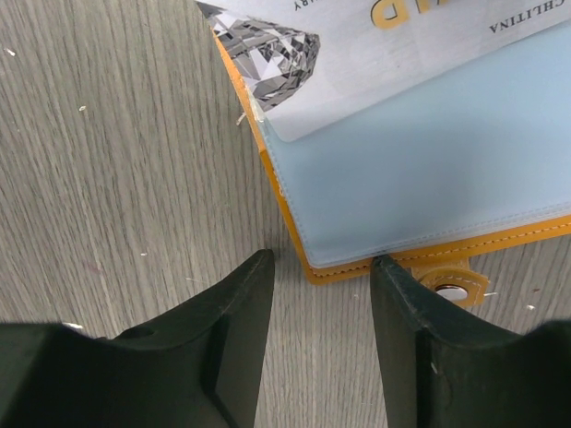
Would the gripper still be short of the white VIP card seen at [333, 45] after advancing 3 centimeters in the direction it points?
Nope.
